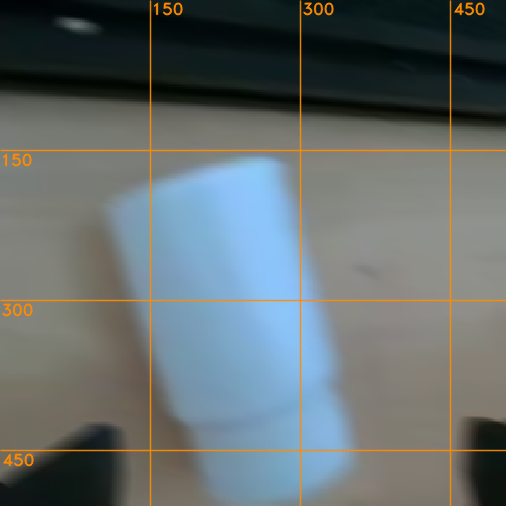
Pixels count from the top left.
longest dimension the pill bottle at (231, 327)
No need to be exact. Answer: About 0.07m.
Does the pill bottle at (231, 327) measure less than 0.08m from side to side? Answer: Yes.
